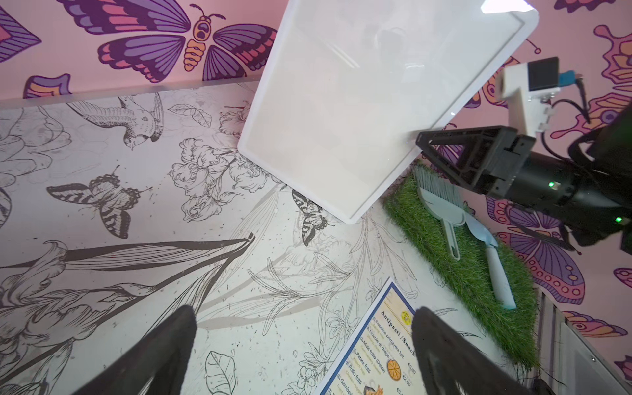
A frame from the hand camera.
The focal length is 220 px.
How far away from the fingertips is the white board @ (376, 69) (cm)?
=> 25.8 cm
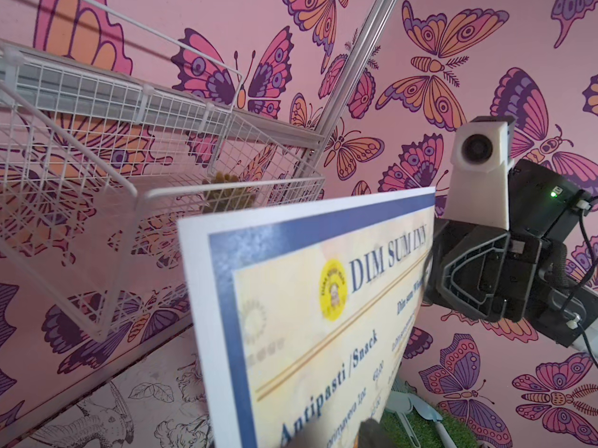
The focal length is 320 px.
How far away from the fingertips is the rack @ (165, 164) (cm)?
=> 39.5 cm
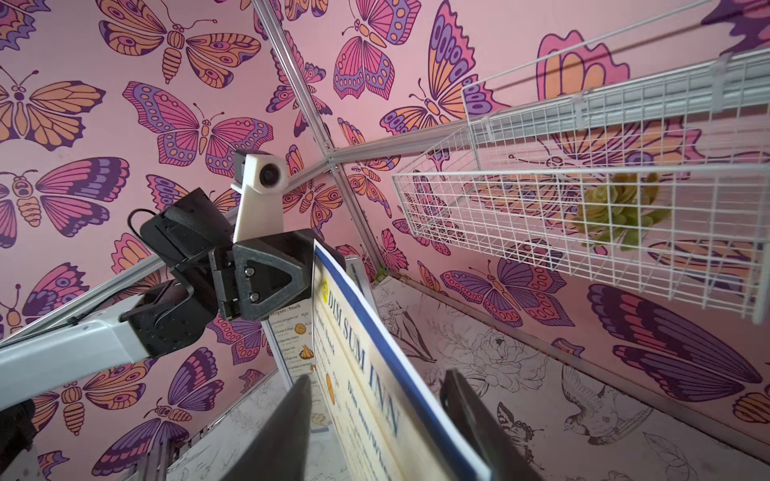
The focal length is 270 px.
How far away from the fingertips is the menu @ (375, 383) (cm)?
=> 1.9 cm
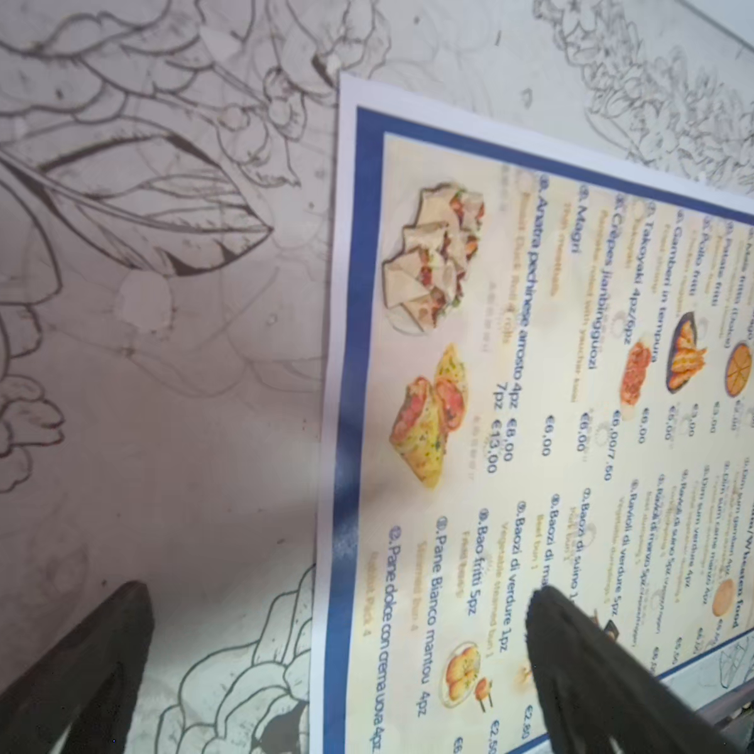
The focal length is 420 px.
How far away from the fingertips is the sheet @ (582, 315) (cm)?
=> 12.0 cm
